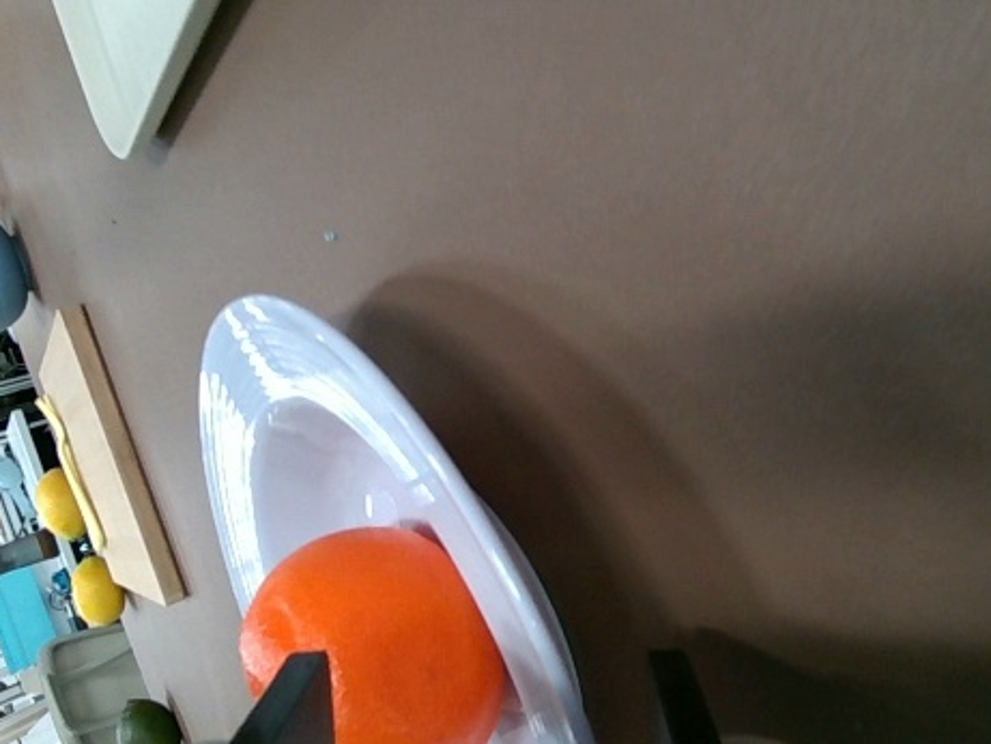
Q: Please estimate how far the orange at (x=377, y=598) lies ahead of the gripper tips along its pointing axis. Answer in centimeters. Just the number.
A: 2.9
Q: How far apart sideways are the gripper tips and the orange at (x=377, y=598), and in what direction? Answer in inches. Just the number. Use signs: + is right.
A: -1.1
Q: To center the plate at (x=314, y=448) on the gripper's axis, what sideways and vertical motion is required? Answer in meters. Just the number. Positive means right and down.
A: (-0.058, -0.029)
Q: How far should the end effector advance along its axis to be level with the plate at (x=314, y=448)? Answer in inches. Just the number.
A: 3.8
